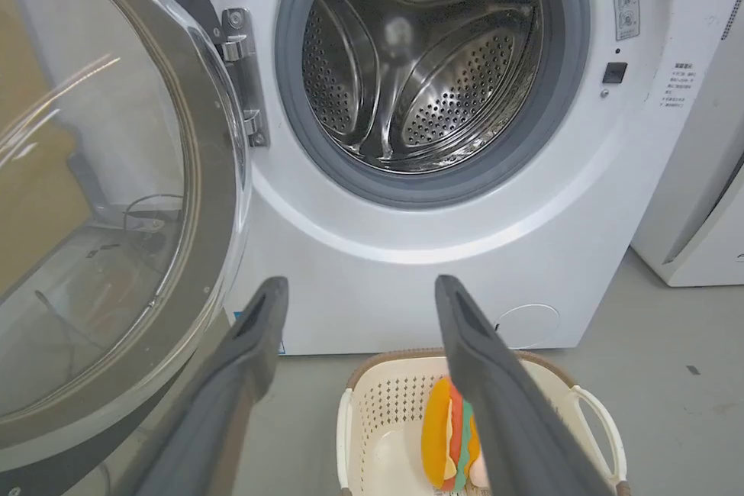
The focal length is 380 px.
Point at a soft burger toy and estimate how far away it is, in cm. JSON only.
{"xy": [449, 439], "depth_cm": 47.2}
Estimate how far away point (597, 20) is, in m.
0.379
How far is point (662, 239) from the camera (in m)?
0.830
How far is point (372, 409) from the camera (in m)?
0.544
